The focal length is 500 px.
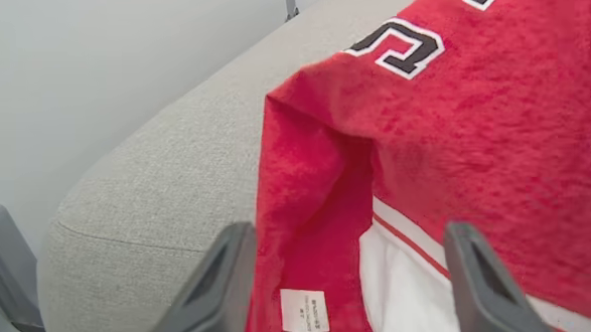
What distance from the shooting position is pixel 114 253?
0.365 m

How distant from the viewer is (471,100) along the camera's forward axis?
18.8cm

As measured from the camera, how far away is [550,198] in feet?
0.565

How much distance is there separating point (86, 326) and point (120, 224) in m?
0.084

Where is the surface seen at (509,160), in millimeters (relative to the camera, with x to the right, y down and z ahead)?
(81, -2, 178)

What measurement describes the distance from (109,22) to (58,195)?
27.6cm

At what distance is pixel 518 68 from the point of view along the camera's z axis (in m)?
0.179

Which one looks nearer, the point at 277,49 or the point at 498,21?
the point at 498,21

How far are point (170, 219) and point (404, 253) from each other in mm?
196

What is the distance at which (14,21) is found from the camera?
658 millimetres

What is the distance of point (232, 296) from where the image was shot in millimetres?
89

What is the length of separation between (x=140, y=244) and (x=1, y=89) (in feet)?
1.329

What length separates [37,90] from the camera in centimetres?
69.4

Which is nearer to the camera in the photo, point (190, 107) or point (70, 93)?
point (190, 107)

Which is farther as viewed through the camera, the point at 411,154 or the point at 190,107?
the point at 190,107

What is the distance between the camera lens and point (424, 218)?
0.206m

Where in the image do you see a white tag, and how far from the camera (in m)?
(304, 311), 0.266 m

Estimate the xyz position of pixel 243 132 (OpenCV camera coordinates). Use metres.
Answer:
(-0.043, -0.028, 0.425)
